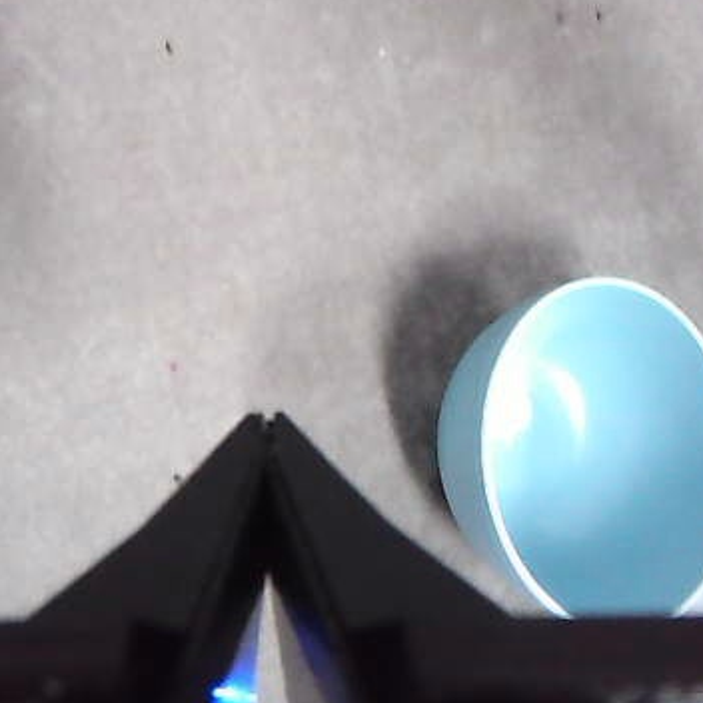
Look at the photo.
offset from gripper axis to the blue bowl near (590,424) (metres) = right: 0.13, then down: 0.12
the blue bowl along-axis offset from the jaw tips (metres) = 0.22
